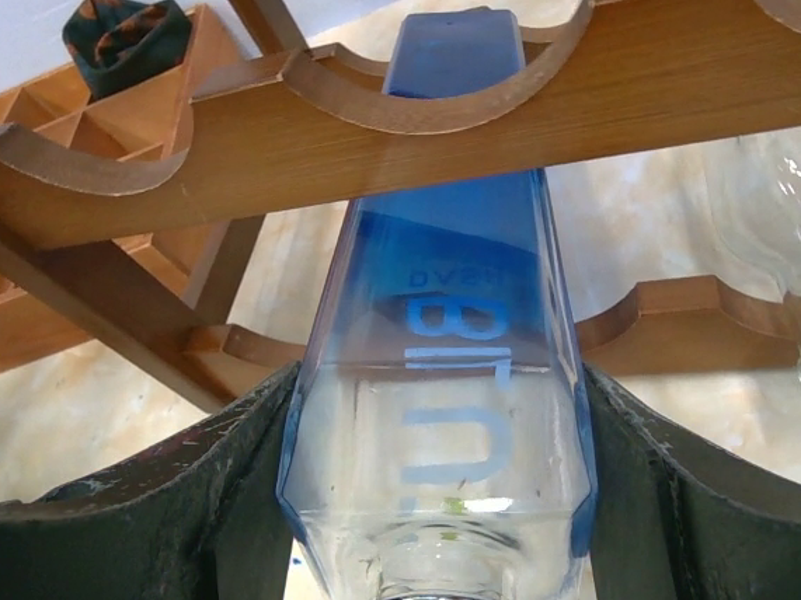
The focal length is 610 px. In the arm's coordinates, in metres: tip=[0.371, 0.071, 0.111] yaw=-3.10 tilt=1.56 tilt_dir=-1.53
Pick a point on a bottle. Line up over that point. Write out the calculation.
Bottle: at (438, 484)
Going straight down, the gripper lands at: (445, 376)
Gap right in the image: about 0.010 m
Gap up in the image: about -0.040 m
Image right, in the arm's axes = (cos(yaw), sin(yaw)) = (cos(-3.10), sin(-3.10)) = (-0.999, -0.042)
Image up, in the arm's axes = (-sin(yaw), cos(yaw)) = (0.042, -0.999)
Move = gap right * image right + gap up * image up = 0.010 * (-0.999, -0.042) + (-0.040) * (0.042, -0.999) = (-0.012, 0.040) m
New position = tip + move = (0.371, 0.071) + (-0.012, 0.040) = (0.359, 0.111) m
Length of the move = sqrt((-0.012)^2 + 0.040^2) = 0.042 m
Lined up to begin with (within 0.02 m)? 0.042 >= 0.02, so no
